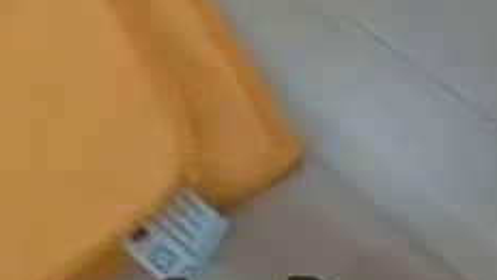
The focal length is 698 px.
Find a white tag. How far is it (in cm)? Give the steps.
Pixel: (179, 240)
Opposite edges: (148, 270), (209, 207)
Size in pixels = √((209 − 148)² + (270 − 207)²) = 88 px
Real size ≈ 2.0 cm
Depth = focal length × real size / size in pixels = 698 × 2.0 / 88 = 15.9 cm
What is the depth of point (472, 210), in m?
0.15
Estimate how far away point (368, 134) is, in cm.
15.6
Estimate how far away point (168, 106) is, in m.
0.17
